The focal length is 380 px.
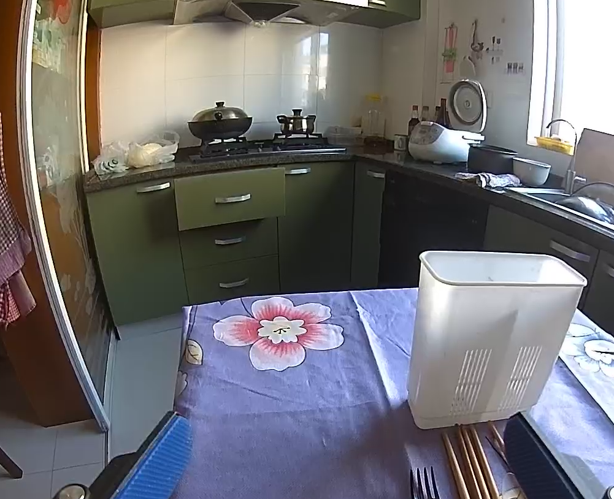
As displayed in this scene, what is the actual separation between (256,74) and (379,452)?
85.26 inches

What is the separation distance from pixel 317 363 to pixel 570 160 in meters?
1.446

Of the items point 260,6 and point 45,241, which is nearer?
point 45,241

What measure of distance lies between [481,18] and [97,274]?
2.264 meters

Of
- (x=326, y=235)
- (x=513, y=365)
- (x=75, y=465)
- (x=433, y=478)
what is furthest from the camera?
(x=326, y=235)

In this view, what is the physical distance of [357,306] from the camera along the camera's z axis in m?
0.539

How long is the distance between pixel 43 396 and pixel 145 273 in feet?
2.414

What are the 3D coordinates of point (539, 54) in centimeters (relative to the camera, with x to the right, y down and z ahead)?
(100.3, -94.7, 131.8)

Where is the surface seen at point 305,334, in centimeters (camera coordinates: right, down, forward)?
(-0.3, 10.8, 47.3)

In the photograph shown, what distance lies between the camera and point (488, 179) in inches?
42.75

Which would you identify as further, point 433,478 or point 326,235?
point 326,235

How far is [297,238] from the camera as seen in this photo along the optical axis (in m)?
1.857

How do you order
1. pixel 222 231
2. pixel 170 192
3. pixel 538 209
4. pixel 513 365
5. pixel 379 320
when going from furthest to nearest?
1. pixel 222 231
2. pixel 170 192
3. pixel 538 209
4. pixel 379 320
5. pixel 513 365

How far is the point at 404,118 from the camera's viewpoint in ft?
7.013

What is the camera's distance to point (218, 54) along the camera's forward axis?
192.7 centimetres

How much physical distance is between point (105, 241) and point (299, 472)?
1.550 m

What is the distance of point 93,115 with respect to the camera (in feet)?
5.582

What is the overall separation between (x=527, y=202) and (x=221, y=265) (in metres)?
1.337

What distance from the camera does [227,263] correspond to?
177.4 cm

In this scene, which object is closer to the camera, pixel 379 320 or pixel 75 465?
pixel 379 320

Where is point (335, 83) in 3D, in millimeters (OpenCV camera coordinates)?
(158, -1068, 2241)

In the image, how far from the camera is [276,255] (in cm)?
185.0

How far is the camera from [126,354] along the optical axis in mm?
1600
